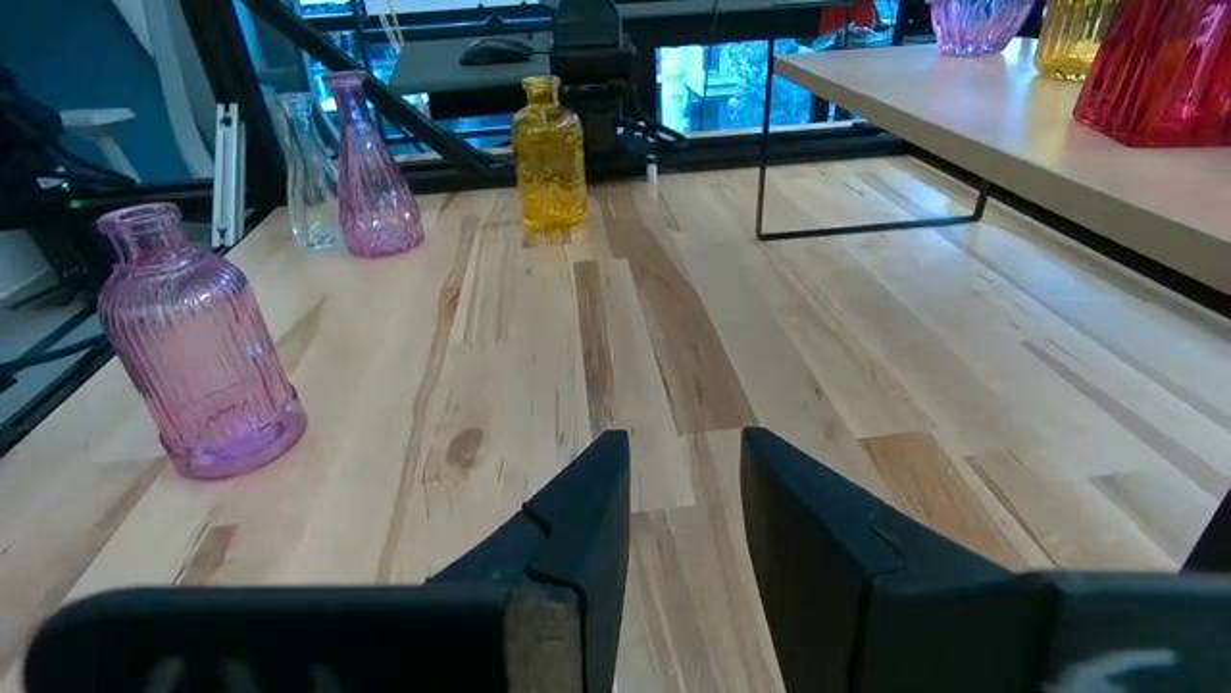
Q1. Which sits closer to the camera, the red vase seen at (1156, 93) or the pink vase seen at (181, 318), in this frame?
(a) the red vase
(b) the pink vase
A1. a

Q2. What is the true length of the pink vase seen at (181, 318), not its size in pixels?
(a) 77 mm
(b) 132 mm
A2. b

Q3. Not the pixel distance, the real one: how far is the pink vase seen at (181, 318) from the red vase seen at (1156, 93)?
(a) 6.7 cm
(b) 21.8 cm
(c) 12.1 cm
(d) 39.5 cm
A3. d

